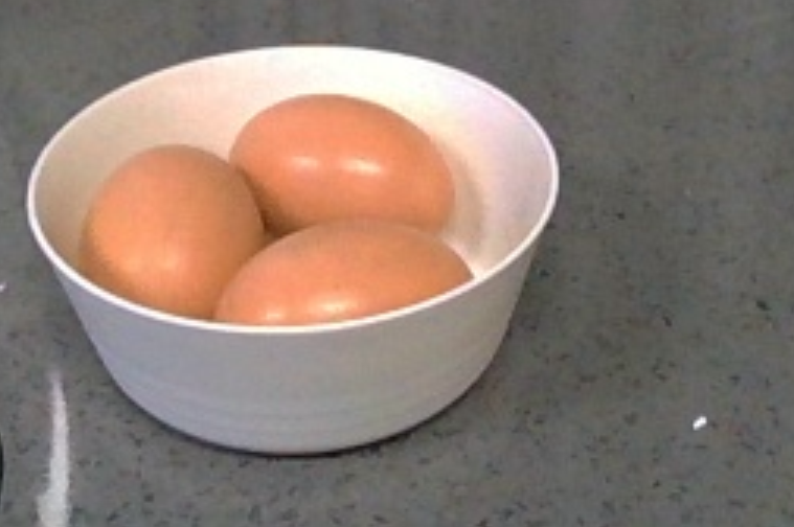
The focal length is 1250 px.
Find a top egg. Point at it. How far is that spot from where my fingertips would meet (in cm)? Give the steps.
Where the fingertips would meet: at (481, 428), depth ≈ 10.0 cm
Top egg: at (321, 161), depth ≈ 29.9 cm
Ahead = object depth - fingertip depth = 29.9 - 10.0 = 19.9 cm
Right of the fingertips ≈ -2.3 cm
Down from the fingertips ≈ -1.9 cm
Distance = sqrt(ahead^2 + right^2 + down^2) = sqrt(19.9^2 + (-2.3)^2 + (-1.9)^2) = 20.1 cm
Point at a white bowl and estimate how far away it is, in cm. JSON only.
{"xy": [293, 390], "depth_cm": 24.7}
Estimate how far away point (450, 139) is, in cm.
31.7
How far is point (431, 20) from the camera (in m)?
0.46
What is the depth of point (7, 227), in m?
0.35
